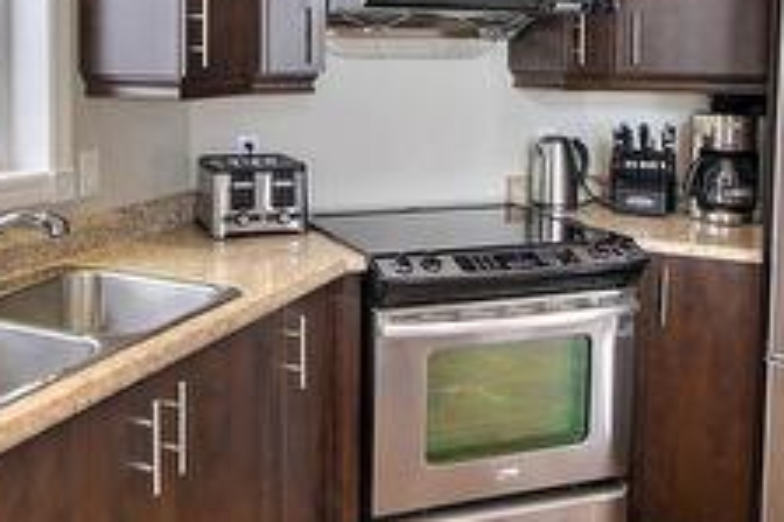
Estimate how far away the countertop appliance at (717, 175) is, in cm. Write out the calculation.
Opposite edges: (723, 112), (724, 224)
Actual size: about 33.3 cm
Apparent size = sqrt((724 - 723)^2 + (224 - 112)^2) = 112 px
Focal length: about 990 px
Distance from the camera = focal length * actual size / apparent size = 990 * 33.3 / 112 = 294.3 cm
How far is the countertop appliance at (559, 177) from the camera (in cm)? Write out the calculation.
Opposite edges: (558, 133), (558, 212)
Actual size: about 25.5 cm
Apparent size = 212 - 133 = 79 px
Distance from the camera = focal length * actual size / apparent size = 990 * 25.5 / 79 = 319.6 cm
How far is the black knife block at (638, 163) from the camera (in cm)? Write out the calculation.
Opposite edges: (644, 122), (644, 216)
Actual size: about 29.2 cm
Apparent size = 216 - 122 = 94 px
Distance from the camera = focal length * actual size / apparent size = 990 * 29.2 / 94 = 307.5 cm
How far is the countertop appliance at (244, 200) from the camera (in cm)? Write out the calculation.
Opposite edges: (193, 194), (309, 194)
Actual size: about 31.8 cm
Apparent size = 309 - 193 = 116 px
Distance from the camera = focal length * actual size / apparent size = 990 * 31.8 / 116 = 271.4 cm
